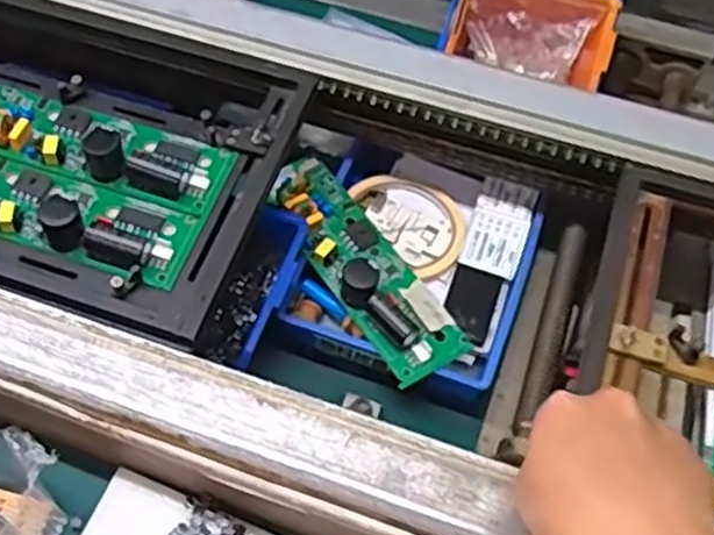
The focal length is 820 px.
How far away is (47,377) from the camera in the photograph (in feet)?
1.38

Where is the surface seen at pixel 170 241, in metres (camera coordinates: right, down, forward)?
(-0.114, -0.016, 0.496)

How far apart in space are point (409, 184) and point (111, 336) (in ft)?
0.93

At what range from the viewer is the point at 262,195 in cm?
51.4

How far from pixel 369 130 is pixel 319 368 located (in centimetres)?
18.0

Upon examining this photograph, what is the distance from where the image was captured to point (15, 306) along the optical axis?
0.45 m

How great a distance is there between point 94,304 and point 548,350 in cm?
30.2

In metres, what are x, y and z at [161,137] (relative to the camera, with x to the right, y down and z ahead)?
(-0.131, -0.086, 0.549)

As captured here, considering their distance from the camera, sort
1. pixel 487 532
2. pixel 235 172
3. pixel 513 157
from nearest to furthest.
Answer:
pixel 487 532 < pixel 235 172 < pixel 513 157

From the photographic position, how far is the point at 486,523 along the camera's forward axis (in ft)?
1.33

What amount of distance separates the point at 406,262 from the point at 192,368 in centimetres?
21.4

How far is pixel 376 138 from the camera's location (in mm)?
624

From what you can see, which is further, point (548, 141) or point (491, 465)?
point (548, 141)

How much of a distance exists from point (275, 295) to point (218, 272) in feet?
0.20

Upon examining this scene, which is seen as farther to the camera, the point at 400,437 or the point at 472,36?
the point at 472,36

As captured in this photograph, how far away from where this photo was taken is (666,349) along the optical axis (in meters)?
0.49

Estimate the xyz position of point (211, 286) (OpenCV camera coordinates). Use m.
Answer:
(-0.085, 0.011, 0.475)

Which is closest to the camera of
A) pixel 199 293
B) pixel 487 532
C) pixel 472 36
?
pixel 487 532

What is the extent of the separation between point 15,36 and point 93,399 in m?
0.36

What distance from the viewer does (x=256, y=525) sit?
444 mm

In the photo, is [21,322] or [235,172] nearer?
[21,322]

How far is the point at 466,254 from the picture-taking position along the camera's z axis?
0.60 m

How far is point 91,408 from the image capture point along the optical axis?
422 millimetres
